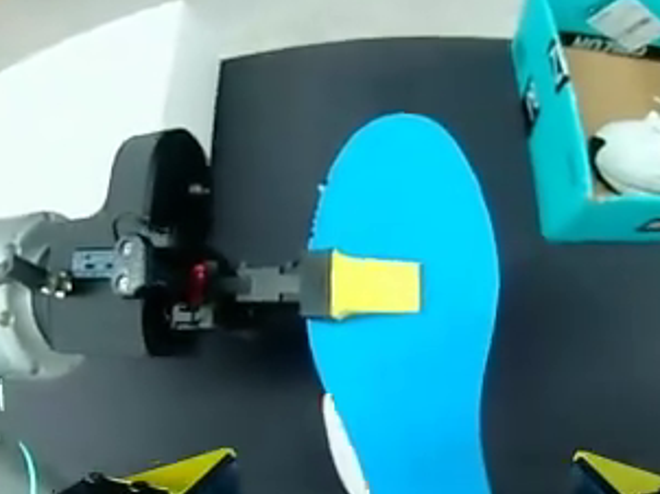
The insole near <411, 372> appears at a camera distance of 19.8 cm.
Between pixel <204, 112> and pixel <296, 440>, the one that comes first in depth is pixel <296, 440>.
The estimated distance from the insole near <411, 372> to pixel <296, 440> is 34.8 cm.
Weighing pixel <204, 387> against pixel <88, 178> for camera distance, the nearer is pixel <88, 178>.
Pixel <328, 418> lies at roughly 47.1 cm from the camera.
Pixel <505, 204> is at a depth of 51.6 cm.
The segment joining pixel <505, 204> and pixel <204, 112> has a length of 39.7 cm.
